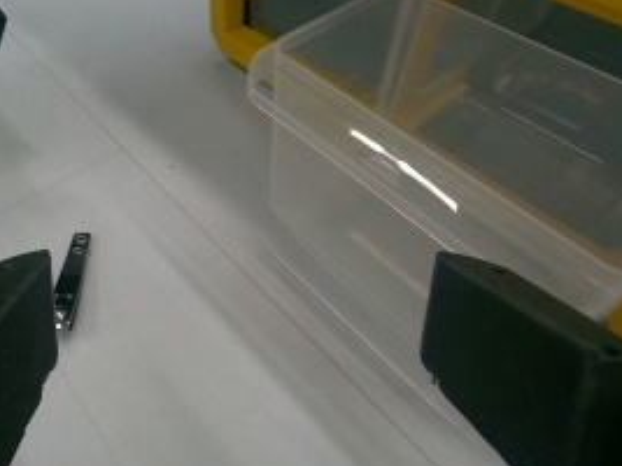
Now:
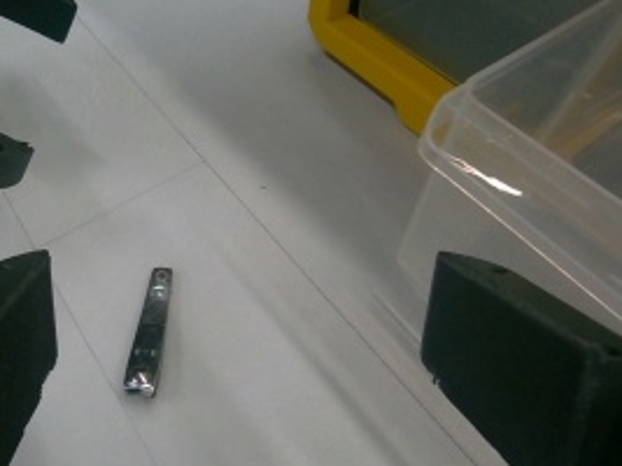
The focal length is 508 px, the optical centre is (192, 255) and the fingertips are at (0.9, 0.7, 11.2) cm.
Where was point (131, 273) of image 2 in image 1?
[57, 239]
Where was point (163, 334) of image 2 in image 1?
[80, 282]
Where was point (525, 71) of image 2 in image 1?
[333, 41]
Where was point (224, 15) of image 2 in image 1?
[143, 32]
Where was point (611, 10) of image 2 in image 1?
out of view
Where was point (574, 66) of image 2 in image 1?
[386, 46]
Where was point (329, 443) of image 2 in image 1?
[223, 364]
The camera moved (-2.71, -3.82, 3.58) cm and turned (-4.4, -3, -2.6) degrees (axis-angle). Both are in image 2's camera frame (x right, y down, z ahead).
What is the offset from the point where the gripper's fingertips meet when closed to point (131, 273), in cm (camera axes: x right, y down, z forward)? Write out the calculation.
Match in image 1: (57, 239)
Lens distortion: small
Corrected for the turn = (57, 239) rotated by (4.4, 3, 2.6) degrees = (86, 195)
Disparity in y = 195 − 273 = -78 px
Pixels from centre = 195 − 255 = -60 px
Depth = (focal length × move down − pixels from centre × move ahead) / disparity = (508 × (-3.82) − (-60) × 3.58) / (-78) = (-1940.56 − (-214.8)) / (-78) = -1725.76 / (-78) = 22.1 cm
Right of the camera = (x − centre x) × depth / focal length = (131 − 192) × 22.1 / 508 = -2.7 cm
Down from the camera = (y − centre y) × depth / focal length = (273 − 255) × 22.1 / 508 = 0.8 cm
Offset = (right, down, depth) − fingertips = (-2.7, 0.8, 22.1) − (0.9, 0.7, 11.2) = (-3.6, 0.1, 10.9) cm
Between the fingers? no
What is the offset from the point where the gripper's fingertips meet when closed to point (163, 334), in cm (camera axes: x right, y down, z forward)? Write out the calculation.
Match in image 1: (80, 282)
Lens distortion: small
Corrected for the turn = (80, 282) rotated by (4.4, 3, 2.6) degrees = (107, 238)
Disparity in y = 238 − 334 = -96 px
Pixels from centre = 238 − 255 = -17 px
Depth = (focal length × move down − pixels from centre × move ahead) / disparity = (508 × (-3.82) − (-17) × 3.58) / (-96) = (-1940.56 − (-60.86)) / (-96) = -1879.7 / (-96) = 19.6 cm
Right of the camera = (x − centre x) × depth / focal length = (163 − 192) × 19.6 / 508 = -1.1 cm
Down from the camera = (y − centre y) × depth / focal length = (334 − 255) × 19.6 / 508 = 3.0 cm
Offset = (right, down, depth) − fingertips = (-1.1, 3.0, 19.6) − (0.9, 0.7, 11.2) = (-2.0, 2.3, 8.4) cm
Between the fingers? no
